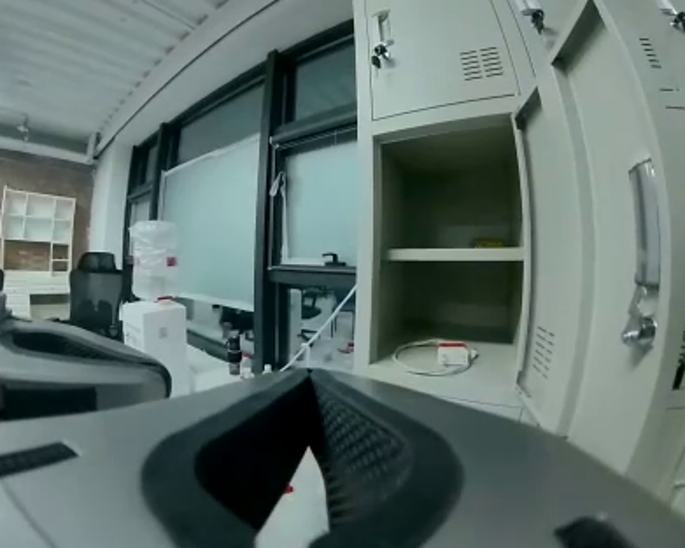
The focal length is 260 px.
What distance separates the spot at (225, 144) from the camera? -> Approximately 74.5 in
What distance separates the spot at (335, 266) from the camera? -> Approximately 52.9 in
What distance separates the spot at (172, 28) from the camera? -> Approximately 51.4 in
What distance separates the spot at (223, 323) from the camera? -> Approximately 78.6 in
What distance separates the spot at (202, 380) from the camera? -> Approximately 57.4 in
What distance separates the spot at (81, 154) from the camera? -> Approximately 104.5 in
